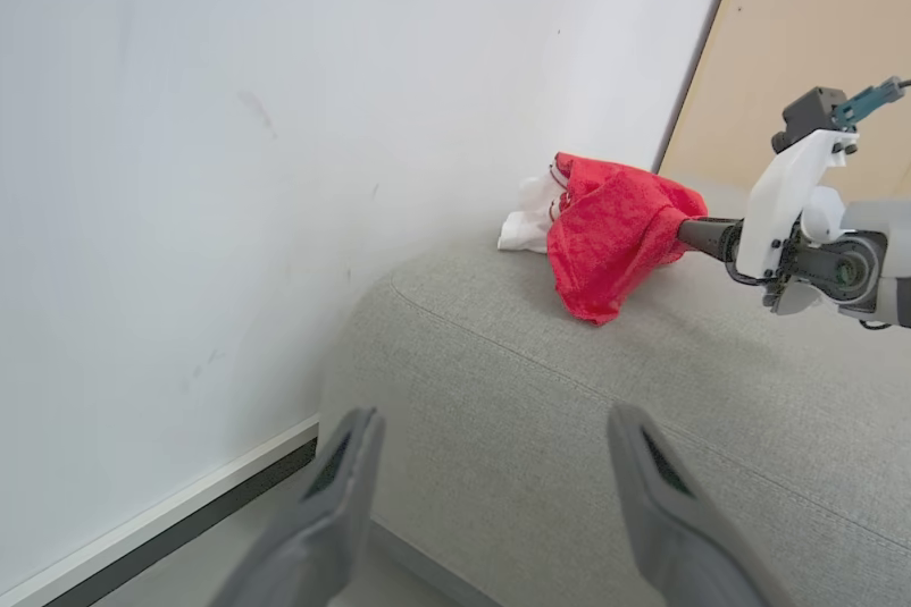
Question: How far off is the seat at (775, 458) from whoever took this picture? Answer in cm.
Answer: 38.1

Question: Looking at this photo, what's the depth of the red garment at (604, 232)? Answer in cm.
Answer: 44.2

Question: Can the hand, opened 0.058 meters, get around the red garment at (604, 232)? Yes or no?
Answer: No

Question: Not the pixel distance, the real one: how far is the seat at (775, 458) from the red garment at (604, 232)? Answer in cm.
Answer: 21.1

